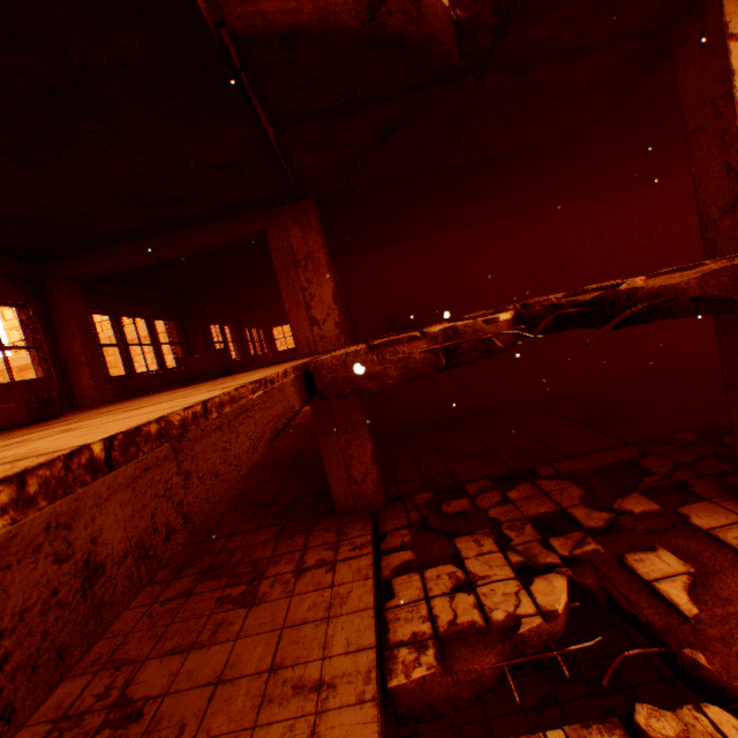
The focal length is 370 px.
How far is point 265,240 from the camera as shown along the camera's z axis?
8031 millimetres

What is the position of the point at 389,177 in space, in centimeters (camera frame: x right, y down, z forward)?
(35, -331, 637)

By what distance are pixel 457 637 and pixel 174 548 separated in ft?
13.0

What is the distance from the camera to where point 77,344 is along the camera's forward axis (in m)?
6.61

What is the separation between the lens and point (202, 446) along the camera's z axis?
4.05 ft

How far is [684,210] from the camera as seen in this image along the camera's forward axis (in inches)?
450

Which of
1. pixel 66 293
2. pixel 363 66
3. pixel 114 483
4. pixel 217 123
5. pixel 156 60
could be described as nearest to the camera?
pixel 114 483

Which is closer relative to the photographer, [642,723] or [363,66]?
[642,723]

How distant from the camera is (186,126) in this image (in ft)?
12.6

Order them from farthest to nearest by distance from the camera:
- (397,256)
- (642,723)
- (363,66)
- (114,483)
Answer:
(397,256), (363,66), (642,723), (114,483)

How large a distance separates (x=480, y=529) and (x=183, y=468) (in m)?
5.31

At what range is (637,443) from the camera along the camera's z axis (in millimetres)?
7086

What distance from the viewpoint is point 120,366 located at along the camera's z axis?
1623 inches

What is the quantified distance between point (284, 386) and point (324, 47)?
9.91ft

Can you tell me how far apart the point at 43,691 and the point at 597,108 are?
7.87 m

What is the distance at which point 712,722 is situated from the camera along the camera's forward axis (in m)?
2.60

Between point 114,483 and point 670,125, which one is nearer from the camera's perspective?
point 114,483

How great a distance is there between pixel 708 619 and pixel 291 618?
4243 millimetres

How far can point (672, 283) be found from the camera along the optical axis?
2611 millimetres

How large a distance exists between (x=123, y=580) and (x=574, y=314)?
12.3ft

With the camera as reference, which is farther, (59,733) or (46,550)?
(59,733)

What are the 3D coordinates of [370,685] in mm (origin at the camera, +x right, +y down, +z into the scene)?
(16, 2892, 3371)

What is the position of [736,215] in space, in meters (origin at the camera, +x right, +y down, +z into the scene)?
(3.96, -1.66, 3.97)
